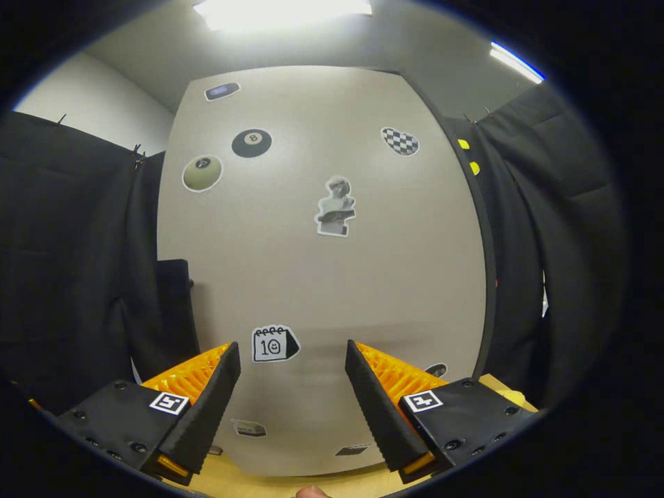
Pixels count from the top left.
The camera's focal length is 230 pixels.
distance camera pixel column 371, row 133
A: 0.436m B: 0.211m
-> B
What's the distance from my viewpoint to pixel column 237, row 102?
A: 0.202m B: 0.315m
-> A
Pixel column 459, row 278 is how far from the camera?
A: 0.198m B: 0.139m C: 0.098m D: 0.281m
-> A
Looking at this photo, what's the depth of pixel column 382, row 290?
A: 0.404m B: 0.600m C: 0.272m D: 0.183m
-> D
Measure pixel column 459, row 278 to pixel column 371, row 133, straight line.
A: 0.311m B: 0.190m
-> B
